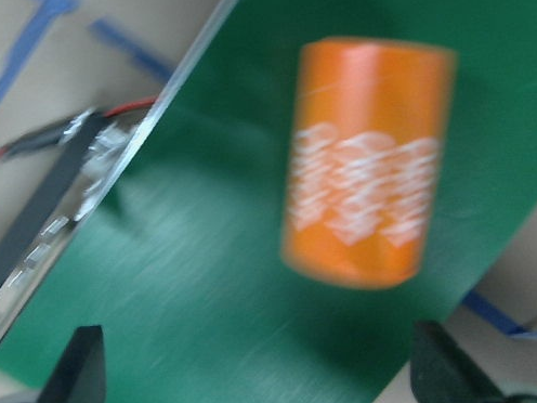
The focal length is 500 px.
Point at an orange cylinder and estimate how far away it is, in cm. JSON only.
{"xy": [374, 98], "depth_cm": 17.6}
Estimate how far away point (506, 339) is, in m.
0.302
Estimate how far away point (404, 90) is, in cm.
17.6
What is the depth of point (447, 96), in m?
0.198
